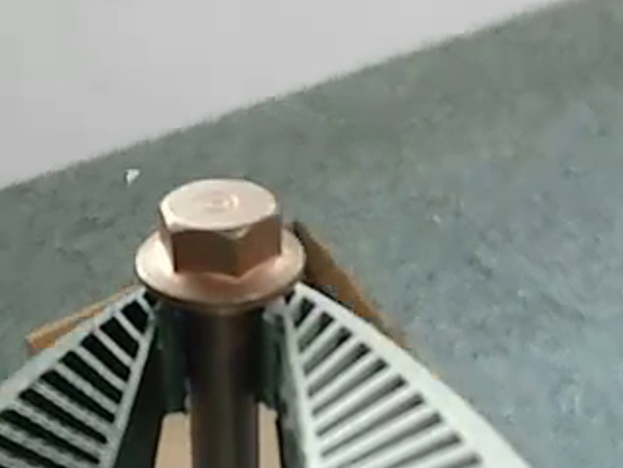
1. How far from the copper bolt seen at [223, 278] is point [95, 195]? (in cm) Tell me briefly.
Around 47.3 cm, point to point.
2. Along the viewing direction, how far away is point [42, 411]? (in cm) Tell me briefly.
Approximately 10.2 cm.
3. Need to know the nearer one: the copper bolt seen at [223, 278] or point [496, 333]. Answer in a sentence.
The copper bolt seen at [223, 278] is in front.
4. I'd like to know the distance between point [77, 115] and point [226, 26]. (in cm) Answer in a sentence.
That's roughly 11.4 cm.
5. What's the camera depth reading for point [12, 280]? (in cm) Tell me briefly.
Around 51.6 cm.
